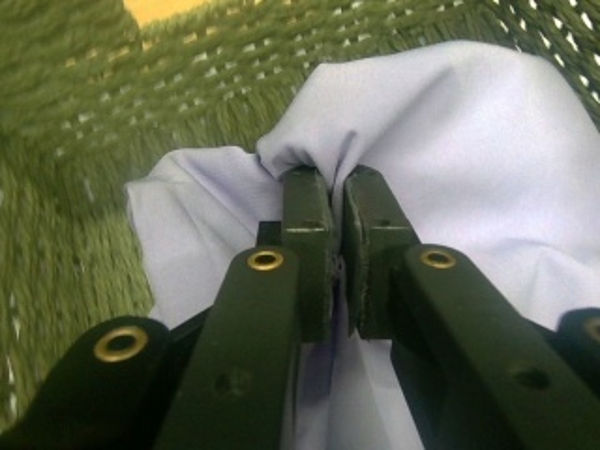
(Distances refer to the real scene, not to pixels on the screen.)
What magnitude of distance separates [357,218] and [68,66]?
14.3cm

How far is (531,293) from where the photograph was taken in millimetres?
144

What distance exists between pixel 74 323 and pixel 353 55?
0.640 feet

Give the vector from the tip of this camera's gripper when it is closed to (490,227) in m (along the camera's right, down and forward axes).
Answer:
(0.065, 0.006, 0.045)

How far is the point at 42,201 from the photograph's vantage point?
7.81 inches

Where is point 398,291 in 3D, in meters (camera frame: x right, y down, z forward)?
(0.020, 0.014, 0.083)

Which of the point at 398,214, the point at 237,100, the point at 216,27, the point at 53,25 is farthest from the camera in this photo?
the point at 237,100

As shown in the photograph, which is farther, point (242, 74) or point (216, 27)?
point (242, 74)

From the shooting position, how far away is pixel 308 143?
0.410 ft

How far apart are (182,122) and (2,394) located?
0.481 ft

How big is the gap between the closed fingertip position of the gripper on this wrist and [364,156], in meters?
0.04

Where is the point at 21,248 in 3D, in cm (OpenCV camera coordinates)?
(-11.8, 1.0, 17.3)

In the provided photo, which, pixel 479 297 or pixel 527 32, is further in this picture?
pixel 527 32

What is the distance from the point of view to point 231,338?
0.202 feet

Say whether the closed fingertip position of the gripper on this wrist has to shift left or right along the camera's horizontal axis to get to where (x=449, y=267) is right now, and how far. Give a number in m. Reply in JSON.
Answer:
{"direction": "right", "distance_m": 0.022}

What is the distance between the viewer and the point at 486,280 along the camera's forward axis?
0.241 ft

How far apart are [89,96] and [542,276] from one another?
20.3 cm

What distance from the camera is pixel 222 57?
0.19 meters

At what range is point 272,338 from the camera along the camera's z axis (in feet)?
0.20

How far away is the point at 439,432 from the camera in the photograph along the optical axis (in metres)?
0.07

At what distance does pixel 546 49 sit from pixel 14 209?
9.70 inches

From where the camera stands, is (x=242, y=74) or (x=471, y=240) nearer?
(x=471, y=240)

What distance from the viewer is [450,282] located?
2.88 inches

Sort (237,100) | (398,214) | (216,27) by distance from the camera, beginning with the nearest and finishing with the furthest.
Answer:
(398,214)
(216,27)
(237,100)

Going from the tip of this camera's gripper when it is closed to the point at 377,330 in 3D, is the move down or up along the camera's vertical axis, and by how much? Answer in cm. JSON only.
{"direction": "down", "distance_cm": 2.8}

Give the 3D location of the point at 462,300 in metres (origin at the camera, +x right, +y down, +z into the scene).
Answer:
(0.027, 0.013, 0.068)

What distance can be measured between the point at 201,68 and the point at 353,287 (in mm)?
144
